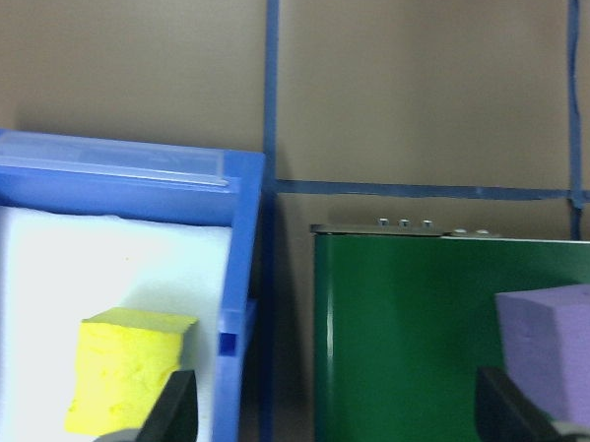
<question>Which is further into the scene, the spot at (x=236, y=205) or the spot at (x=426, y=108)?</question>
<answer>the spot at (x=426, y=108)</answer>
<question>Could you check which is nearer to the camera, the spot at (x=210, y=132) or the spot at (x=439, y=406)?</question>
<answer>the spot at (x=439, y=406)</answer>
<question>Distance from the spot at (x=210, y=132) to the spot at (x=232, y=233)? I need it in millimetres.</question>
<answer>approx. 127 millimetres</answer>
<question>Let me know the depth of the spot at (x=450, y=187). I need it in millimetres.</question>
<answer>approx. 353 millimetres</answer>
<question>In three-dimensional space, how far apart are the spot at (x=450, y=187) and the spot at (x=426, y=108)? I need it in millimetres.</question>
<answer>approx. 65 millimetres</answer>
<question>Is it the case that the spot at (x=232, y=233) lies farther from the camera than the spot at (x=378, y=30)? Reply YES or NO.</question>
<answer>NO</answer>
